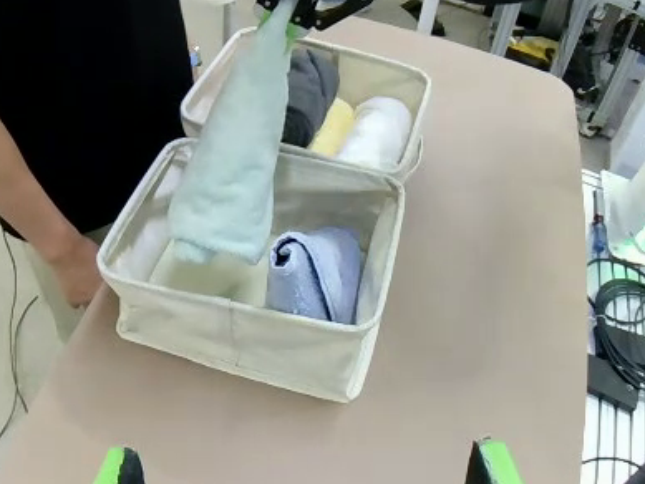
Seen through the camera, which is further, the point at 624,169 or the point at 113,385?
the point at 624,169

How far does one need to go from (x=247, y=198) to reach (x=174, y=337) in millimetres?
192

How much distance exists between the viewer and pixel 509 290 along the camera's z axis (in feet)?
2.476

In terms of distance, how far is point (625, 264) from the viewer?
1010 mm

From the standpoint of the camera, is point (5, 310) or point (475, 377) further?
point (5, 310)

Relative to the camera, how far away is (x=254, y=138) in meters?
0.502

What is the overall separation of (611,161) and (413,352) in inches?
81.40

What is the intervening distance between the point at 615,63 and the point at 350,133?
6.550 ft

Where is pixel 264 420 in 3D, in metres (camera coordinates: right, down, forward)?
(-0.059, 0.183, 0.598)

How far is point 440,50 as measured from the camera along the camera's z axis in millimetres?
1119

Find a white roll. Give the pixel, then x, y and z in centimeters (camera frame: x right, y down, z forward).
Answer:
(377, 131), at (7.1, -14.3, 76.7)

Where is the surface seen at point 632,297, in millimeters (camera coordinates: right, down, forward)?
(548, 87, 964)

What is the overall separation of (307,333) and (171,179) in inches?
10.93

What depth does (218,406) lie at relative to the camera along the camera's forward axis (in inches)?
23.64

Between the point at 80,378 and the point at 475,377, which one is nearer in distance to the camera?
the point at 80,378

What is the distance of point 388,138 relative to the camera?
0.764m

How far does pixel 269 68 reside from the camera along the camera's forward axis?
507 mm

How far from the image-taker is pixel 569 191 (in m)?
0.901
